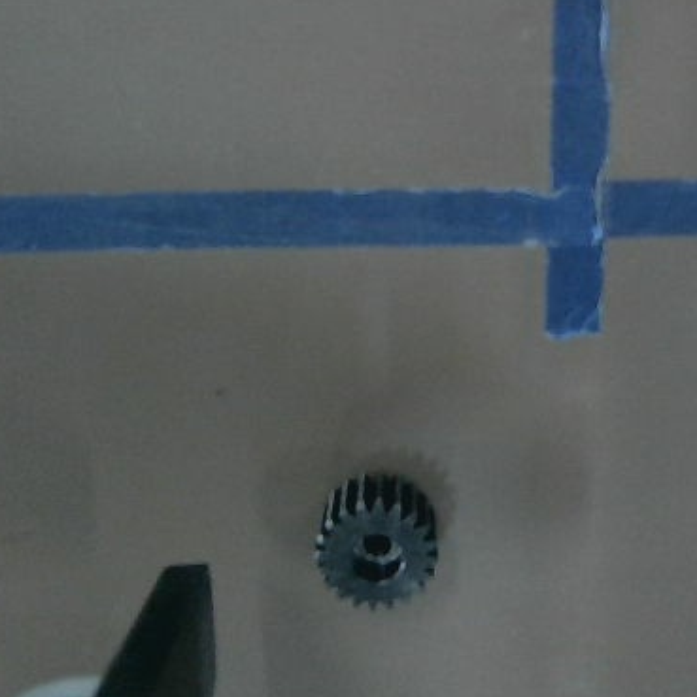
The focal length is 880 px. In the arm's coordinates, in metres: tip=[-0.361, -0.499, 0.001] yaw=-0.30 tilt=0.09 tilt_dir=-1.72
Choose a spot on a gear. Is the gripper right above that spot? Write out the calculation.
Gear: at (374, 544)
Where the gripper would land: (468, 560)
Gap right in the picture: about -0.018 m
Gap up in the picture: about 0.007 m
Picture right, in the arm's axes = (cos(yaw), sin(yaw)) = (cos(-0.30), sin(-0.30)) = (0.955, -0.296)
Picture up, in the arm's axes = (-sin(yaw), cos(yaw)) = (0.296, 0.955)
Move = gap right * picture right + gap up * picture up = -0.018 * (0.955, -0.296) + 0.007 * (0.296, 0.955) = (-0.015, 0.012) m
Target = tip + move = (-0.361, -0.499) + (-0.015, 0.012) = (-0.376, -0.487) m
Distance to move = sqrt((-0.015)^2 + 0.012^2) = 0.019 m
Lined up (within 0.02 m)? 0.019 < 0.02, so yes
